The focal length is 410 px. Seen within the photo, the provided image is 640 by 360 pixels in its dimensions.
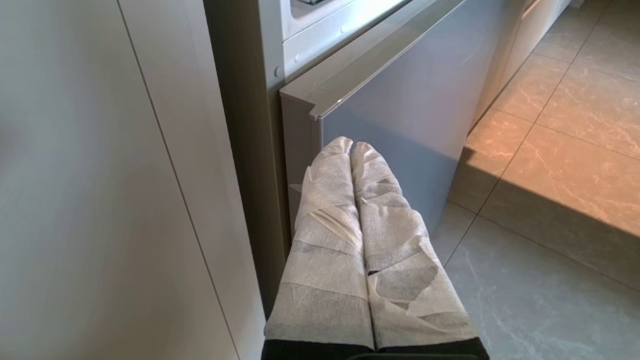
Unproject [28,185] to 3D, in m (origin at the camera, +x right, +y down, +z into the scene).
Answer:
(-0.186, 0.003, 0.260)

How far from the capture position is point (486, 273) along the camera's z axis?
3.809ft

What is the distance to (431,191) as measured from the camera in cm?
91.7

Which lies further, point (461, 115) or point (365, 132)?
point (461, 115)

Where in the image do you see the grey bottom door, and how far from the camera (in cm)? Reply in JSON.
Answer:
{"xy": [414, 109], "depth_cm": 56.8}

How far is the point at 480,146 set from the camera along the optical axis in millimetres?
1528

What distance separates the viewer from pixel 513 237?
1248 millimetres

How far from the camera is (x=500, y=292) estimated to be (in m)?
1.122

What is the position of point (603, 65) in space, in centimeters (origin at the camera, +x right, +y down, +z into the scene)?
(128.9, -52.3, 191.4)

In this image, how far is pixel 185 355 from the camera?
529 mm

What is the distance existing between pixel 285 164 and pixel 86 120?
0.210m

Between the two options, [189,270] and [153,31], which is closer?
[153,31]

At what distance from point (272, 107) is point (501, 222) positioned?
109.1 cm

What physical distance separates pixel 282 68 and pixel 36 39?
20.6cm

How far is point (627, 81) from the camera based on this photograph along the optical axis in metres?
1.825

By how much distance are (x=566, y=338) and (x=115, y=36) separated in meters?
1.176

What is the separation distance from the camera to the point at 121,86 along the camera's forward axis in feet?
0.918

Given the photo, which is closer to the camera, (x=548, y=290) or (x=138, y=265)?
(x=138, y=265)
